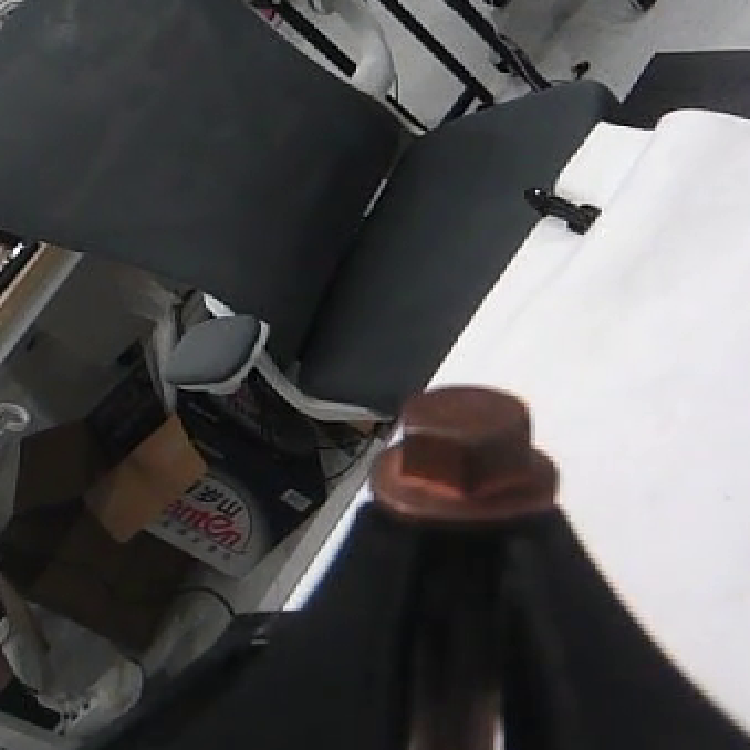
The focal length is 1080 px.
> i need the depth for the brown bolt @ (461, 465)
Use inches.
About 4.2 in
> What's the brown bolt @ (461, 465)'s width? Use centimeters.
About 1.8 cm
